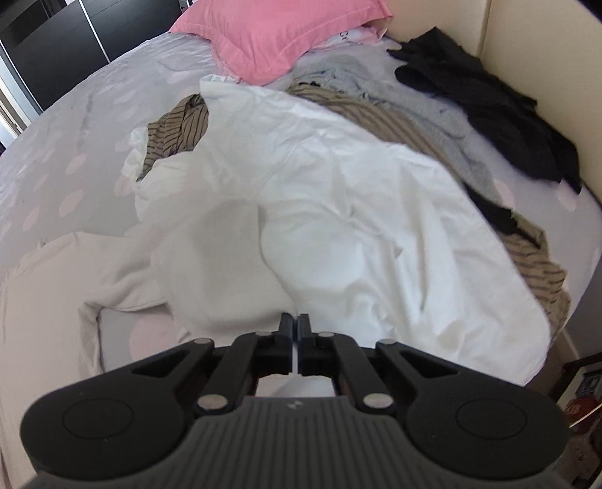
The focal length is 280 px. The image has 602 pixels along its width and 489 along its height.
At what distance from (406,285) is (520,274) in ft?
0.54

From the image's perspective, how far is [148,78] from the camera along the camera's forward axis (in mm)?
681

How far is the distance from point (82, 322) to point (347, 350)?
1.239 feet

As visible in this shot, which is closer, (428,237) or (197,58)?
(428,237)

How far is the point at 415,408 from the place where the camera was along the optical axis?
5.2 centimetres

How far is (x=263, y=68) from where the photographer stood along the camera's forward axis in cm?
53.1

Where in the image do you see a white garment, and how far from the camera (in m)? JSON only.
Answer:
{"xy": [320, 211], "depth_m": 0.270}

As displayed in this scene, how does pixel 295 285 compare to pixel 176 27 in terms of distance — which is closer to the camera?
pixel 295 285

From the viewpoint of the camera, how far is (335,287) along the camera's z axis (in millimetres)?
241

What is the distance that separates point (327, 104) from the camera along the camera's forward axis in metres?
0.38

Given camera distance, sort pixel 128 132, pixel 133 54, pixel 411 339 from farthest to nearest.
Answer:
1. pixel 133 54
2. pixel 128 132
3. pixel 411 339

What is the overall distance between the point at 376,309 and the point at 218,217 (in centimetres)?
17.1

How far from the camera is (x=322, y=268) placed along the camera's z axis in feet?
0.81

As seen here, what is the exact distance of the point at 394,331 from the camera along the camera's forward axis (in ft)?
0.74

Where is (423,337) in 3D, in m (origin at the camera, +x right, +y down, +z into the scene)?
(0.112, 0.075, 0.223)

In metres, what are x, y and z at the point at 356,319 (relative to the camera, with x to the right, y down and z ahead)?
(0.050, 0.055, 0.226)

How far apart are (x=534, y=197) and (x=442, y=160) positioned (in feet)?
0.60

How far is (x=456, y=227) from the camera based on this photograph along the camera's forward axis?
28.3 cm
